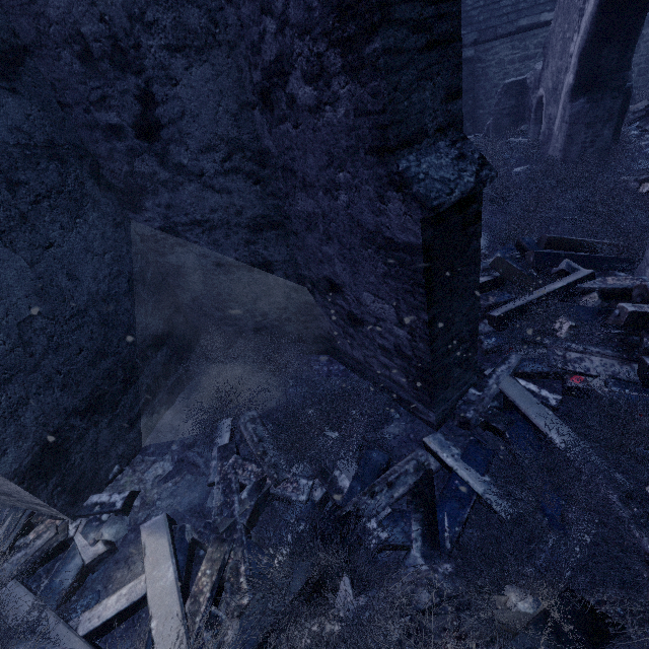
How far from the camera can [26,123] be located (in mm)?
2809

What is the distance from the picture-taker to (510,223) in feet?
18.3

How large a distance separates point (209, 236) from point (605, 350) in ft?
14.0

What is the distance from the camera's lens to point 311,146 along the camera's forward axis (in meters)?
2.36

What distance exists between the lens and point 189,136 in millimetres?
2975

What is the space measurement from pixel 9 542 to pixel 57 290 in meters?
2.16

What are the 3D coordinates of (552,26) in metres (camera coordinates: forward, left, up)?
(7.86, -5.51, 7.20)

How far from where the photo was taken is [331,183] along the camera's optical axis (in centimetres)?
239

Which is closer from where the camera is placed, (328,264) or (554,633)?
(554,633)

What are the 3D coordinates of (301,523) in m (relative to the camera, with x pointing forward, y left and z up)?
(2.53, 0.18, -1.55)

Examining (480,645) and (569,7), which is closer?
(480,645)

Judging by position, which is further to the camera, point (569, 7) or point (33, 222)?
point (569, 7)

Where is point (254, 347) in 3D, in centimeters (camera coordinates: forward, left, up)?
(435, 94, -31)

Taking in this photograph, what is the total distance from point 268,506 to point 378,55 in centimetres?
327

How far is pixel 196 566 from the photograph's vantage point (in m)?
2.58

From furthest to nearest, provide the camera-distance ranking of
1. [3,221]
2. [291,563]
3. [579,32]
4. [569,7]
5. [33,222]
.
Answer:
1. [569,7]
2. [579,32]
3. [33,222]
4. [3,221]
5. [291,563]

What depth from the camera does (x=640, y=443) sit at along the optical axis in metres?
2.50

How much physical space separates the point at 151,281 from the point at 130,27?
2.37m

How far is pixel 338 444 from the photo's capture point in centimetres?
290

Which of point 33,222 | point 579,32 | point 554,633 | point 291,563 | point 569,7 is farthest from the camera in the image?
point 569,7

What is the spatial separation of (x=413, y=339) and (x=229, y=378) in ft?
7.29

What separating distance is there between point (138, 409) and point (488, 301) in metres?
4.29

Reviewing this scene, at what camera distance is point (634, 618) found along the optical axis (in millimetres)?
1791
